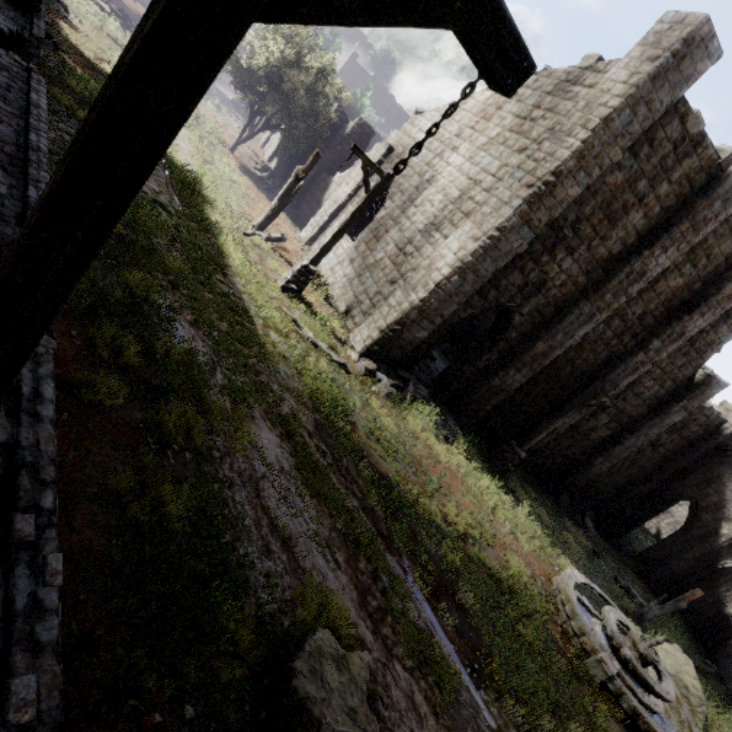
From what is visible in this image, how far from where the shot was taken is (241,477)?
691 centimetres

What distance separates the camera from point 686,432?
962 inches

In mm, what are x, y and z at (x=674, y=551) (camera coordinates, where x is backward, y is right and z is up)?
(-26387, 16047, -9633)

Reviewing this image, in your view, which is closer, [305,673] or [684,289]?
[305,673]

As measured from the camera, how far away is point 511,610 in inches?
404

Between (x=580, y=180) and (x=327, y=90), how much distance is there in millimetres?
16030

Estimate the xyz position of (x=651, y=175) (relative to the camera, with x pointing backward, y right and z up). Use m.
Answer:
(-14.26, 8.41, 5.71)

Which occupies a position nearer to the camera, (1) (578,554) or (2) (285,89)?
(1) (578,554)

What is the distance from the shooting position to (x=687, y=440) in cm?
2499

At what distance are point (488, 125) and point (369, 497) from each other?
13855 mm

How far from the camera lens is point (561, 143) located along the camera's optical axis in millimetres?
13051

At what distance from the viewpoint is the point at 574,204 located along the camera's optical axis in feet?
46.5

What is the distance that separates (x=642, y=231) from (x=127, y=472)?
16477 mm

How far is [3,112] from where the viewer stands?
24.9ft

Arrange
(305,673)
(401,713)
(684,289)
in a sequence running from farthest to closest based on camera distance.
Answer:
1. (684,289)
2. (401,713)
3. (305,673)

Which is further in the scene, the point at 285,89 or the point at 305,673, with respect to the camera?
the point at 285,89

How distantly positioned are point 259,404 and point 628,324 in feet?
50.2

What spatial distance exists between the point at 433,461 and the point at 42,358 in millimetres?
10456

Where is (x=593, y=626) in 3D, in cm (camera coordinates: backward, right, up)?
(-1215, 545, -629)

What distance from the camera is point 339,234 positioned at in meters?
13.9

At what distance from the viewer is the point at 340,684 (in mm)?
5476

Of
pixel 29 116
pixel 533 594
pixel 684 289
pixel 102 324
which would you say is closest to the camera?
pixel 102 324

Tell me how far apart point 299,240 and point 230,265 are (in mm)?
9632
